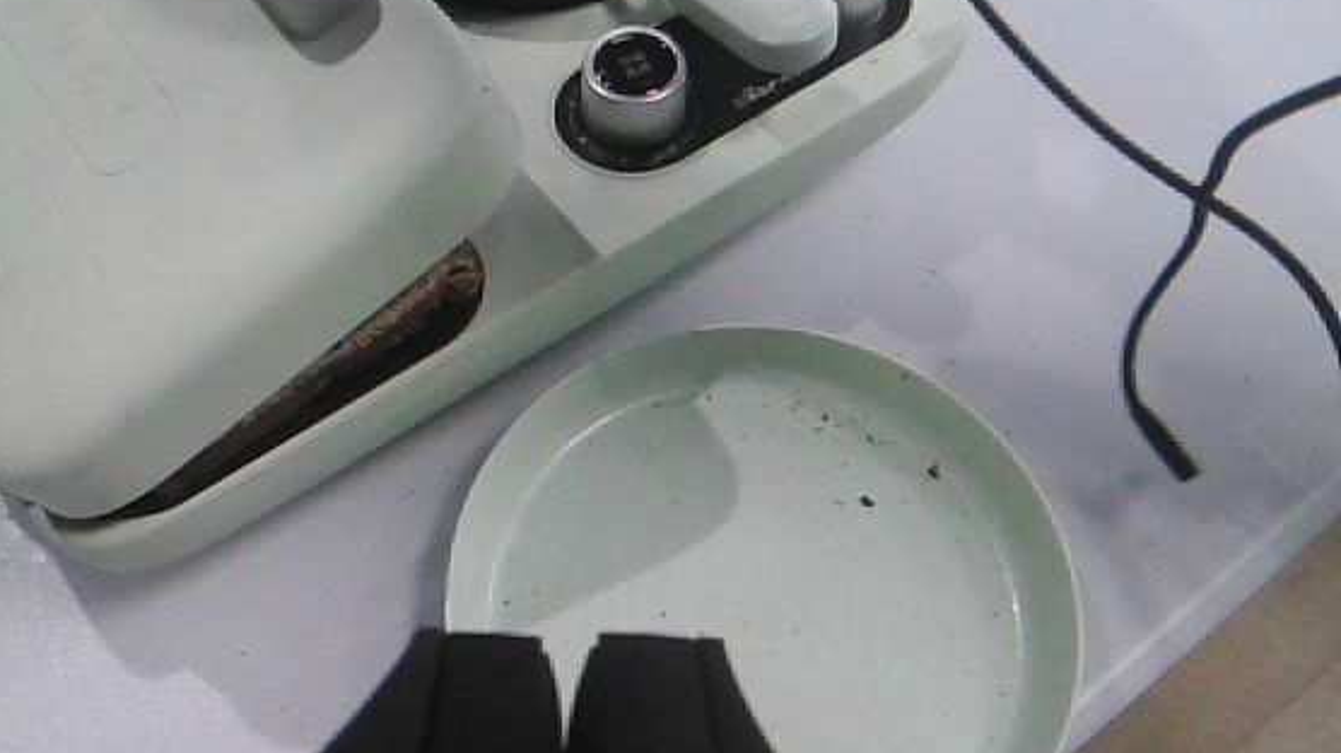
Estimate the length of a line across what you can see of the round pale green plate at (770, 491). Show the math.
Real size ≈ 18.3 cm
Edges: (535, 405), (1062, 741)
Size in pixels = √((1062 - 535)² + (741 - 405)²) = 625 px
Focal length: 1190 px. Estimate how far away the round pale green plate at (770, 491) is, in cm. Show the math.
Depth = focal length × real size / size in pixels = 1190 × 18.3 / 625 = 34.8 cm
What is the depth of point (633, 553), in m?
0.375
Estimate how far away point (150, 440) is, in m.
0.297
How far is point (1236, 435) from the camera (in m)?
0.390
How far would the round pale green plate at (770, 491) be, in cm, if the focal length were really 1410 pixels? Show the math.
Depth = focal length × real size / size in pixels = 1410 × 18.3 / 625 = 41.3 cm
